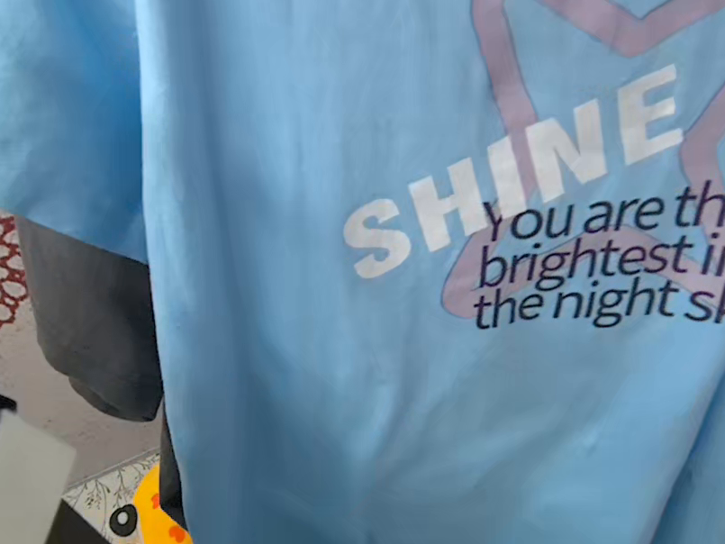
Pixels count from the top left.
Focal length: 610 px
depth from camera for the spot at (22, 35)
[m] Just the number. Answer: 0.207
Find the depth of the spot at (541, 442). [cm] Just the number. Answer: 34.0
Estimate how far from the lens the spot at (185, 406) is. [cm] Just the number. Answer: 26.1
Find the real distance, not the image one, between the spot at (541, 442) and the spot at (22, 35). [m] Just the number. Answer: 0.302
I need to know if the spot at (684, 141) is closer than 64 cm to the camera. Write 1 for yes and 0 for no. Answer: 1
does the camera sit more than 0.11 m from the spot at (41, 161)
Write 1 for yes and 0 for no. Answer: 1
